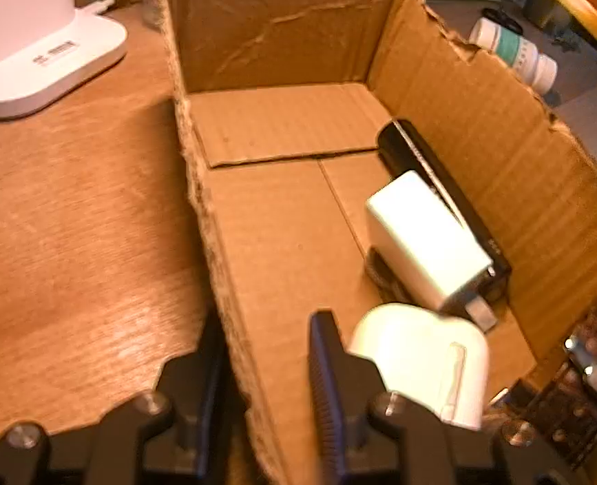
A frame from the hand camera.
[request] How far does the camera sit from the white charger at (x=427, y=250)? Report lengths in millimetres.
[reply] 125 millimetres.
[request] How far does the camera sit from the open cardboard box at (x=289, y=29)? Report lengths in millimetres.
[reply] 190 millimetres.
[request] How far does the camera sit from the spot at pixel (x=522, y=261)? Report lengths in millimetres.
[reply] 153 millimetres.
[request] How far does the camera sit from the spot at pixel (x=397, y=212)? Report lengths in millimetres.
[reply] 131 millimetres.
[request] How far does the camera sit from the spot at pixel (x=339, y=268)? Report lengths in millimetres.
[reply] 157 millimetres.
